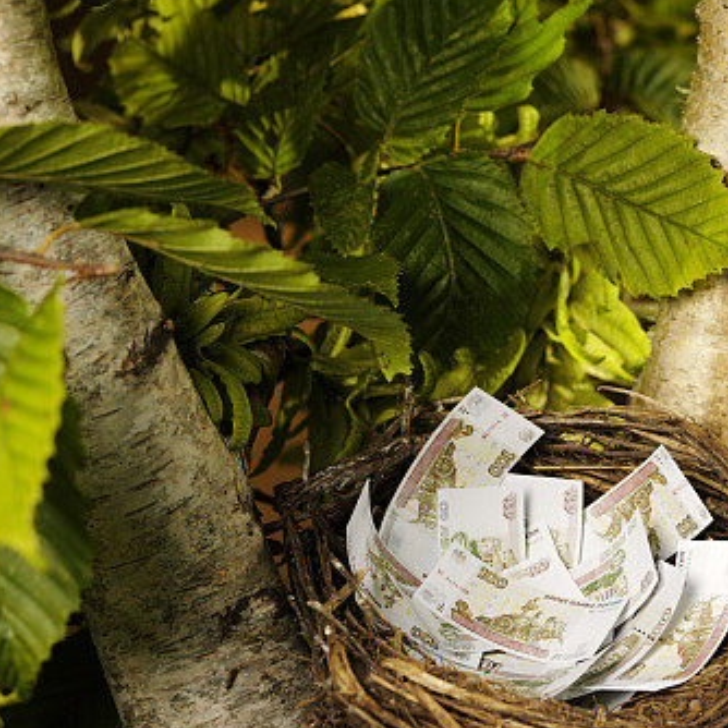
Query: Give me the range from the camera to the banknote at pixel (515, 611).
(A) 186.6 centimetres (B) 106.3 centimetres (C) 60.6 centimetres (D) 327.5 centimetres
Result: C
